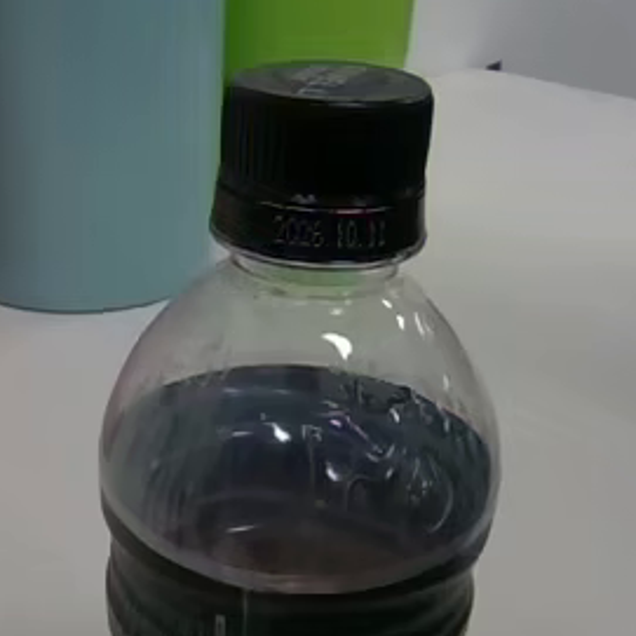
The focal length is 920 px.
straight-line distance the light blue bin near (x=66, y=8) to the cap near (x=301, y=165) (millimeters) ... 329
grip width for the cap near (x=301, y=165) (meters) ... 0.029
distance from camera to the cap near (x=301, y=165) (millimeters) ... 122
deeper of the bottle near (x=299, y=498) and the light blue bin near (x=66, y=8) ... light blue bin
